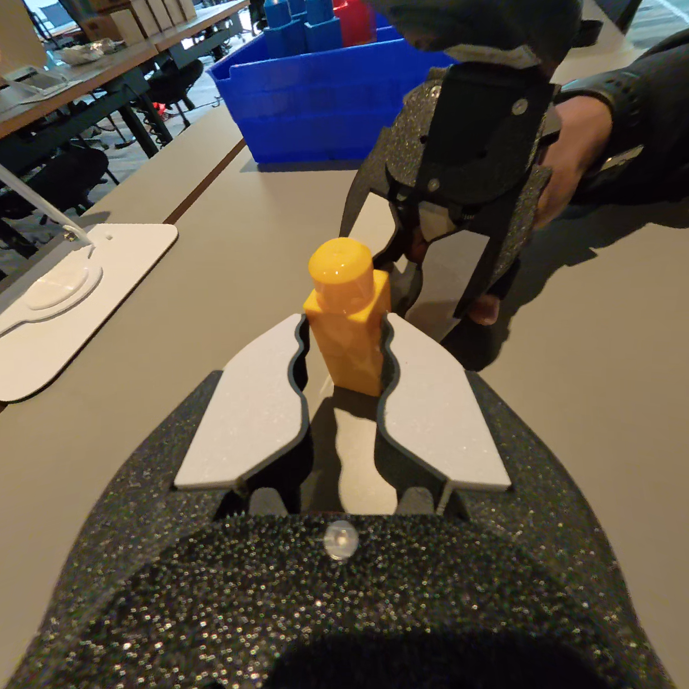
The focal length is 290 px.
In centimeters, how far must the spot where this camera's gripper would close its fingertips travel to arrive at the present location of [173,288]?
21.5

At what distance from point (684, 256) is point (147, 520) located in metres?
0.324

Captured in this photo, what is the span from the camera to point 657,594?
0.114 m

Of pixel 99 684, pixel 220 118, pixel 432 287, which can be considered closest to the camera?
pixel 99 684

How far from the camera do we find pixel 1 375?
0.242 meters

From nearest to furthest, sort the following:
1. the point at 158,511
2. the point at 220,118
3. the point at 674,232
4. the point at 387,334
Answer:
the point at 158,511
the point at 387,334
the point at 674,232
the point at 220,118

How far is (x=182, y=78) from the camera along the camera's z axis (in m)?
2.069

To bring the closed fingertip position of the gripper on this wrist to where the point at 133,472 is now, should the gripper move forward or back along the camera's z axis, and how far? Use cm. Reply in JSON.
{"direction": "back", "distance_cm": 8.0}

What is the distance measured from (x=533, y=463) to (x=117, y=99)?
2200mm

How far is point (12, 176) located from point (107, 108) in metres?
1.711

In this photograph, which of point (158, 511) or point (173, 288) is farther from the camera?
point (173, 288)

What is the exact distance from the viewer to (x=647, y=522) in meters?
0.126

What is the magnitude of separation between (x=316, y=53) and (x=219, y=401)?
35.6 centimetres

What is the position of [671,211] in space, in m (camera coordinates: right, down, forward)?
(0.255, -0.104, 0.225)

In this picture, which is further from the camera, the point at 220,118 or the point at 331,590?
the point at 220,118

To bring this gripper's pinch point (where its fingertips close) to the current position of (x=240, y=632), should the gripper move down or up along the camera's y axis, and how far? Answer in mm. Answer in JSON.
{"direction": "down", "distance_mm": 50}

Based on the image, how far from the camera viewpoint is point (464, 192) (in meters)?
0.136

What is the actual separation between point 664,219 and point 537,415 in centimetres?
20.4

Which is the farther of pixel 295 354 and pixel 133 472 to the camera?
pixel 295 354

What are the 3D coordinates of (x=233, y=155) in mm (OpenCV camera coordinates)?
(-167, -285, 436)

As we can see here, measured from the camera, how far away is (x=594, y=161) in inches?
6.98

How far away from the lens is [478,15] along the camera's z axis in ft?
0.238

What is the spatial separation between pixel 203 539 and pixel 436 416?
0.194ft

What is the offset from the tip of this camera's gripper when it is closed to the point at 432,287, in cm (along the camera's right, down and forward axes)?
(4.7, -2.0, 0.8)

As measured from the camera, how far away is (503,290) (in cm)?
17.1

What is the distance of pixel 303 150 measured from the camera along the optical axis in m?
0.370

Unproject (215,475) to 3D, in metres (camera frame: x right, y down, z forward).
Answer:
(-0.028, 0.029, 0.064)
